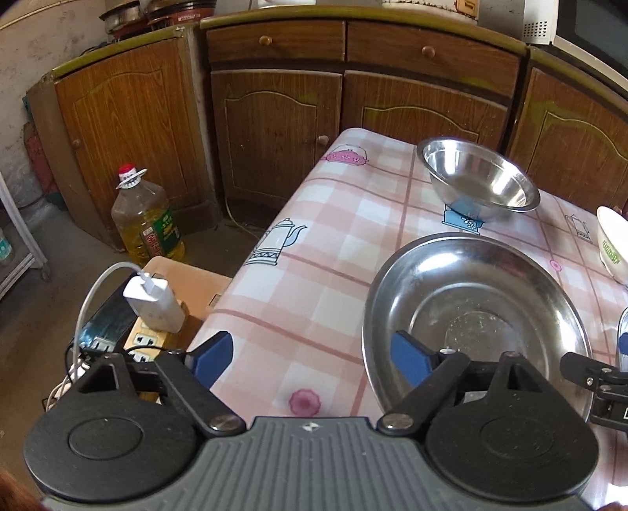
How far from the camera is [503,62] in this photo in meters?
0.38

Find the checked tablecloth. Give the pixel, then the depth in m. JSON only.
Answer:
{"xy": [334, 243], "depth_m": 0.266}

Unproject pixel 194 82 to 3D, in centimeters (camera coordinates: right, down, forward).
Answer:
(-32.3, -50.3, 63.3)

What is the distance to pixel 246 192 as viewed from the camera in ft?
2.88

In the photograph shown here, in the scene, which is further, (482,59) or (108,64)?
(108,64)

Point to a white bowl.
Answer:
(612, 243)

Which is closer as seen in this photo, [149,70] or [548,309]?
[548,309]

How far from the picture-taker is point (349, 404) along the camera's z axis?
0.17 meters

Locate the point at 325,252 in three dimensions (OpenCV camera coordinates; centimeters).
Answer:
(1.1, -1.4, 25.8)

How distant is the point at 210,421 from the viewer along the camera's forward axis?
5.9cm

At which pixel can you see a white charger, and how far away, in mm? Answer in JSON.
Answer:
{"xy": [153, 303], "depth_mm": 270}

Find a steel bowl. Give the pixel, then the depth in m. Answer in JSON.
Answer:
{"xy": [477, 184], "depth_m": 0.338}

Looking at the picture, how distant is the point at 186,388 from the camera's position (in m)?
0.07

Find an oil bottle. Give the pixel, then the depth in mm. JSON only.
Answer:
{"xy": [147, 219], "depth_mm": 692}

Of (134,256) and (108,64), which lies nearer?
(108,64)

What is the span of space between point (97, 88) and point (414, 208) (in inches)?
32.16

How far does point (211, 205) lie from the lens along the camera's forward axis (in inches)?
36.31

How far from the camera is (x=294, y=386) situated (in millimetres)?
176

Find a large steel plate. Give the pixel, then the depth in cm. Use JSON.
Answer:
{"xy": [475, 315], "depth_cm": 21.8}

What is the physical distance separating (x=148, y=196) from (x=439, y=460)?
0.82 m

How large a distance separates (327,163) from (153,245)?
59.7cm

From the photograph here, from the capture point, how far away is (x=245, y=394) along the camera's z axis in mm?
170

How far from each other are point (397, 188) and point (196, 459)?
34.9 centimetres
